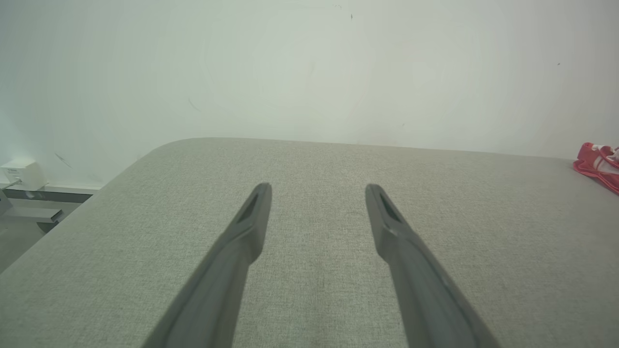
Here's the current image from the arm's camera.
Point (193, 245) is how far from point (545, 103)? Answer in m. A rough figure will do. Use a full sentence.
As the crow flies, point (545, 103) to point (193, 245) is 0.93 m.
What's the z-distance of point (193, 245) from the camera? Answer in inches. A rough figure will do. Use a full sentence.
From the viewpoint of this photo, point (193, 245) is 10 in away.
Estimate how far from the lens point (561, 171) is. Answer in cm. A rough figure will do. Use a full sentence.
The range from the camera to point (561, 171) is 44 cm.
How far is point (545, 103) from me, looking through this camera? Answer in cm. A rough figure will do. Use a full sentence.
Point (545, 103) lies at roughly 63 cm from the camera.
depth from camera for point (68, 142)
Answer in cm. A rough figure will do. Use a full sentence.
The camera sees point (68, 142) at a depth of 70 cm.
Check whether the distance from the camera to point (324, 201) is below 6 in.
No
